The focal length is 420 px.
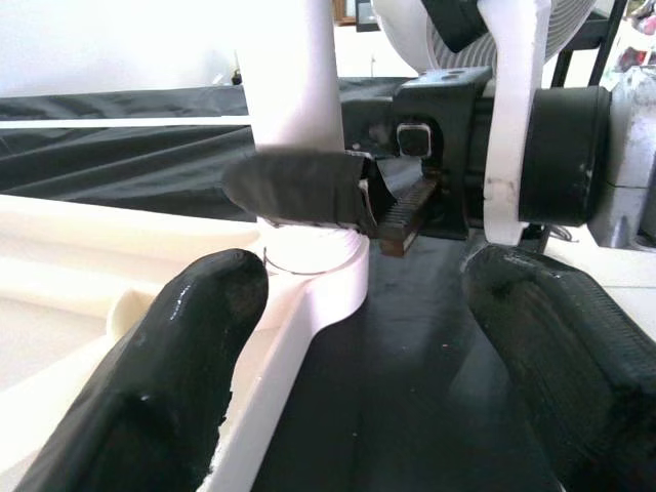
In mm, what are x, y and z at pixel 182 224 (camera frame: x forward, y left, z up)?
(206, 76, 12)

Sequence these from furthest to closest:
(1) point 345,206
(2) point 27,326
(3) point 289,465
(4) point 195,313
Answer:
(2) point 27,326 → (3) point 289,465 → (1) point 345,206 → (4) point 195,313

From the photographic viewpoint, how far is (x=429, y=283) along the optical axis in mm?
216

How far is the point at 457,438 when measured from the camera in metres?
0.151

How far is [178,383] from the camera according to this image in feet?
0.197

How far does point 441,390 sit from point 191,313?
129 mm

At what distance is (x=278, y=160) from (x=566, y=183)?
85 millimetres

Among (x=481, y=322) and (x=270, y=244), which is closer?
(x=481, y=322)

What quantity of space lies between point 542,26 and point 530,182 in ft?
0.133

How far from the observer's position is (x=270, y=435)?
156mm

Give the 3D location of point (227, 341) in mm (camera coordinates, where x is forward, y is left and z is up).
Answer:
(77, 20, -17)

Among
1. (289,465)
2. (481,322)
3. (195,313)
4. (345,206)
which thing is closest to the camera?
(195,313)

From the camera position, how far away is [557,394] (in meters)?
0.067

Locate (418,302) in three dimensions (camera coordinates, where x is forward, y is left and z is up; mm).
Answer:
(207, -43, -27)

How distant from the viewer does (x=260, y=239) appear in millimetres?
195

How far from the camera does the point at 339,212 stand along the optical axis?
124 millimetres

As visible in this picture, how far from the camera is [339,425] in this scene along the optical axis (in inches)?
6.34

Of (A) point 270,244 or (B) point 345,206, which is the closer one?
(B) point 345,206

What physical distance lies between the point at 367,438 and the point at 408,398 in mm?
23

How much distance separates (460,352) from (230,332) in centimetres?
12.9

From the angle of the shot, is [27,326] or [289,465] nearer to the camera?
[289,465]

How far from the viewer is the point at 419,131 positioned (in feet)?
0.425

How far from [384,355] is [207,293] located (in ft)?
0.416
